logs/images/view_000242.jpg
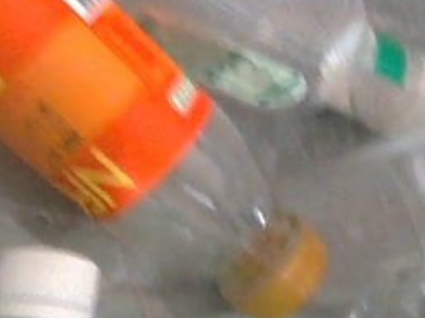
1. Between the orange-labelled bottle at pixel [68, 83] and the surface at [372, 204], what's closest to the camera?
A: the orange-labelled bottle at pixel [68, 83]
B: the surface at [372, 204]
A
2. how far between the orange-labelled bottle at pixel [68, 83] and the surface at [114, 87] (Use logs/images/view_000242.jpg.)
1.3 cm.
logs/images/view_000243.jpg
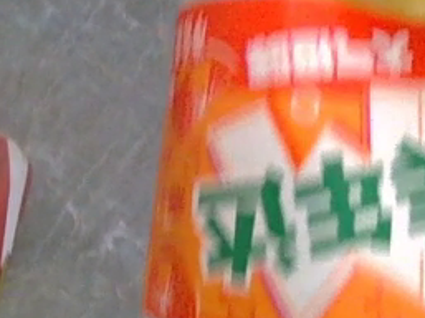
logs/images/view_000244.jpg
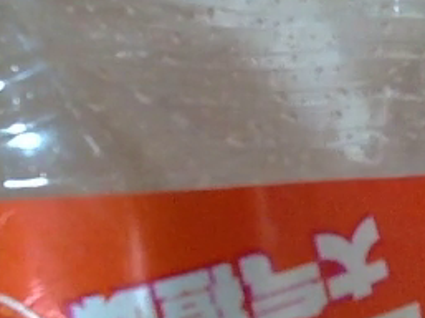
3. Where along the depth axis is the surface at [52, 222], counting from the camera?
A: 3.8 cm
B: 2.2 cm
A
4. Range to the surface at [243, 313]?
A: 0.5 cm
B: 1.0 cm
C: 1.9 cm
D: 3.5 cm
D
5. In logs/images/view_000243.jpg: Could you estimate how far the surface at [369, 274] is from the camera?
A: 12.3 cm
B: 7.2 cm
B
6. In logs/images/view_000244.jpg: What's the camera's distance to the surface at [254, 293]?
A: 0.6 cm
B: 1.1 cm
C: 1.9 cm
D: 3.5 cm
D
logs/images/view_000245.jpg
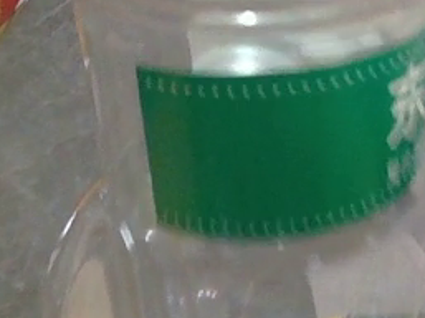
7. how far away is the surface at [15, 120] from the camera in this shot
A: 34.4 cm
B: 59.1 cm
A
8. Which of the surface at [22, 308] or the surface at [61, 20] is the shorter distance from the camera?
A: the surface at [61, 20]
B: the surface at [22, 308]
B
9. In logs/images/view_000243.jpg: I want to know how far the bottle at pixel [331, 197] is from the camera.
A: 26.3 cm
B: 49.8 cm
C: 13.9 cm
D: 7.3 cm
D
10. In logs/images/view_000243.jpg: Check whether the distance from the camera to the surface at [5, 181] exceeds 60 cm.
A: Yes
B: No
B
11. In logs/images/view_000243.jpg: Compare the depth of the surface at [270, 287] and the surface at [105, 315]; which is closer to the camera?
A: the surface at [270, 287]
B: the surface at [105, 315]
A
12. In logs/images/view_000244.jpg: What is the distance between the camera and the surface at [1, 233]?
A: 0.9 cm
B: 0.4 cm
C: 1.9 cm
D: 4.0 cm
D
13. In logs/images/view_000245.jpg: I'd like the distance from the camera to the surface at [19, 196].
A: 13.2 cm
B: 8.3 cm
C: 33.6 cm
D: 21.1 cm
C
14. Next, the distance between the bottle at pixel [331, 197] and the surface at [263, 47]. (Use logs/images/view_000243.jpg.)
1.9 cm.
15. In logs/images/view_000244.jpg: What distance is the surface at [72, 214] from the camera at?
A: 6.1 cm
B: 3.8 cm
B
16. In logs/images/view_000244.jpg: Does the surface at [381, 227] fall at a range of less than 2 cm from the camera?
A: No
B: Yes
A
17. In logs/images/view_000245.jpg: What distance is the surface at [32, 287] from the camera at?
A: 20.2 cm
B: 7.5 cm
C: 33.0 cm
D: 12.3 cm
C
